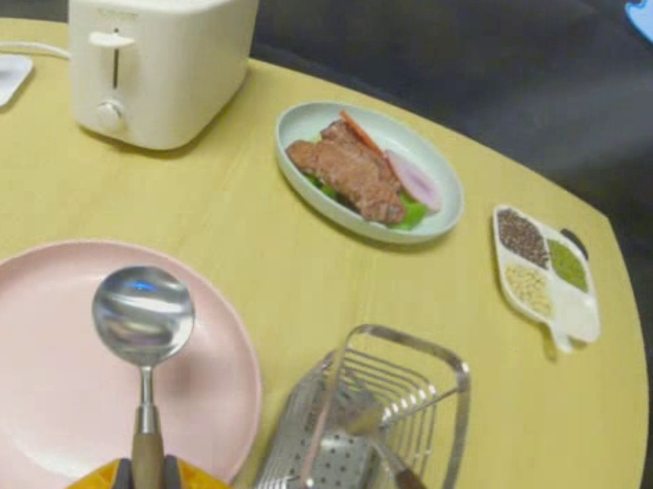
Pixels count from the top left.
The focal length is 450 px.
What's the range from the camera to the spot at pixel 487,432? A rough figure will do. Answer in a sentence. The estimated depth of the spot at pixel 487,432 from the camera is 32 cm.
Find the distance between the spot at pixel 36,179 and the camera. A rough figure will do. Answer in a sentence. The spot at pixel 36,179 appears at a camera distance of 33 cm.
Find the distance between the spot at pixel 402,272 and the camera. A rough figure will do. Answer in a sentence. From where the picture was taken, the spot at pixel 402,272 is about 40 cm away.
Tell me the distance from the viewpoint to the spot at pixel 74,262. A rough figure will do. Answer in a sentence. The spot at pixel 74,262 appears at a camera distance of 27 cm.
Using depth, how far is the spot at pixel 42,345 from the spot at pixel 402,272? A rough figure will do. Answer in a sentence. Going straight from the spot at pixel 42,345 to the spot at pixel 402,272 covers 29 cm.
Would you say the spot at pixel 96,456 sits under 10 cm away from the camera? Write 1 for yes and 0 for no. 0
